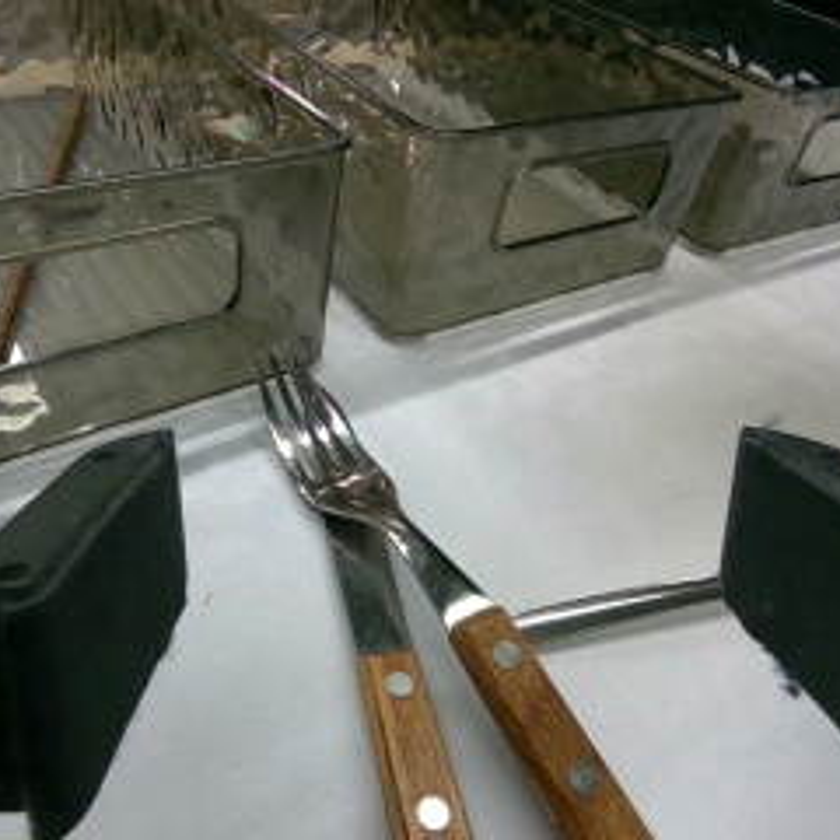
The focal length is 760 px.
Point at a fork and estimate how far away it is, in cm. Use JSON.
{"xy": [341, 481], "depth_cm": 21.1}
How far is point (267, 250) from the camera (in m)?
0.208
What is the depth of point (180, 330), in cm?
20.8
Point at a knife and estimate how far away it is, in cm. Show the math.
Position in the image: (397, 687)
Edges: (362, 686), (423, 670)
Span in the image = sqrt((423 - 362)^2 + (686 - 670)^2) = 63 px
Actual span ≈ 1.4 cm
Distance = focal length * actual span / span in the image = 760 * 1.4 / 63 = 16.9 cm
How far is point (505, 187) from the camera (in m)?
0.244
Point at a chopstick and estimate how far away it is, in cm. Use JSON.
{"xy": [15, 288], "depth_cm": 25.2}
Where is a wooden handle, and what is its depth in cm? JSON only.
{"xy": [589, 803], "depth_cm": 14.1}
